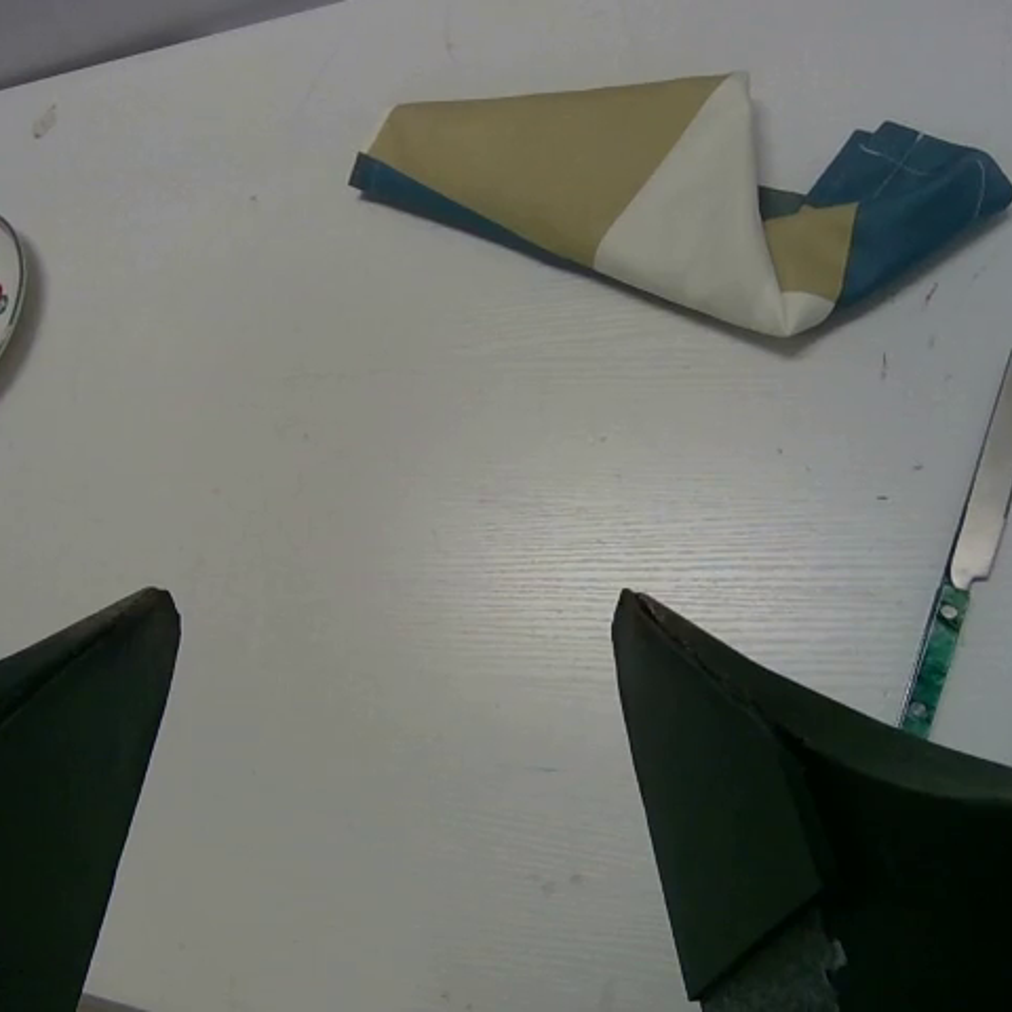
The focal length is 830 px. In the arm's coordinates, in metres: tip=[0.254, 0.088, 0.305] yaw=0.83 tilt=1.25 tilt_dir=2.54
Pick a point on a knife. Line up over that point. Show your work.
Knife: pixel (1002, 452)
Going straight down, the gripper lands at: (635, 733)
Offset right in the picture: about 0.177 m
Offset up in the picture: about 0.122 m
Picture right, in the arm's axes = (cos(yaw), sin(yaw)) = (cos(0.83), sin(0.83)) = (0.675, 0.738)
Picture up, in the arm's axes = (-sin(yaw), cos(yaw)) = (-0.738, 0.675)
Move = offset right * picture right + offset up * picture up = 0.177 * (0.675, 0.738) + 0.122 * (-0.738, 0.675) = (0.029, 0.213) m
Goal = tip + move = (0.254, 0.088) + (0.029, 0.213) = (0.283, 0.301) m
Length of the move = sqrt(0.029^2 + 0.213^2) = 0.215 m
Lined up before moving (within 0.02 m)? 0.215 >= 0.02, so no
